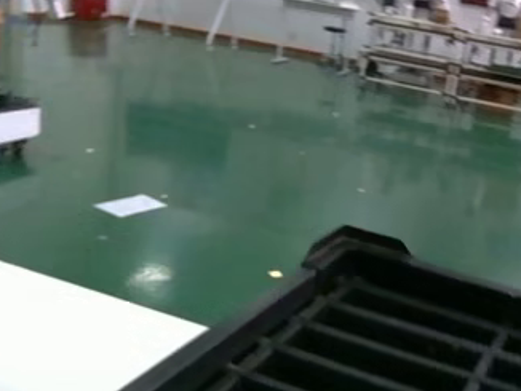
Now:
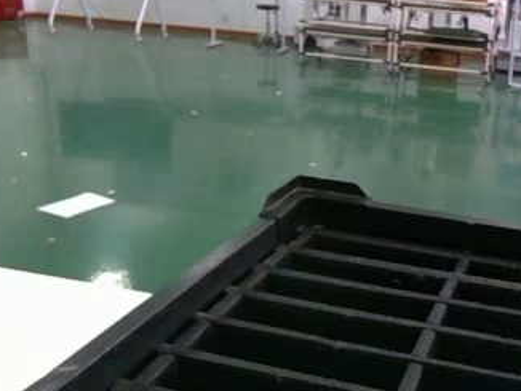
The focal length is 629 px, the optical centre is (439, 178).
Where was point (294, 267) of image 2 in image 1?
[330, 322]
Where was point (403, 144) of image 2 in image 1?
[452, 178]
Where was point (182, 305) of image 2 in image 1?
[214, 357]
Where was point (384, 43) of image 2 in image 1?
[444, 75]
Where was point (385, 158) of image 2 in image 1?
[433, 191]
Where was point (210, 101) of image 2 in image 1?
[269, 116]
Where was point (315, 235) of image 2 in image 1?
[354, 288]
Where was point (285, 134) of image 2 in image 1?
[337, 156]
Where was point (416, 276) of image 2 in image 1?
[451, 347]
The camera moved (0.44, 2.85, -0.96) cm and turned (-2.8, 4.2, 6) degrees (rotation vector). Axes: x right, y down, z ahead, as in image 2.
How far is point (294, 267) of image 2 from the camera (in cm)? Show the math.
In image 1: (330, 322)
Lens distortion: small
Without the rotation = (330, 322) rotated by (2.8, -4.2, -6) degrees = (298, 305)
Parallax in y = 305 - 267 = 38 px
Pixels from centre = 305 - 178 = 127 px
Depth = (focal length · move down - pixels from centre · move ahead) / parallax = (629 · 2.85 - 127 · (-0.96)) / 38 = (1792.65 - (-121.92)) / 38 = 1914.57 / 38 = 50.4 cm
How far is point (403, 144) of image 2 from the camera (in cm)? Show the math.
In image 1: (452, 178)
Lens distortion: small
Without the rotation = (452, 178) rotated by (2.8, -4.2, -6) degrees = (404, 148)
Parallax in y = 148 - 144 = 4 px, too small to triangulate
Estimated depth ≈ 389.4 cm
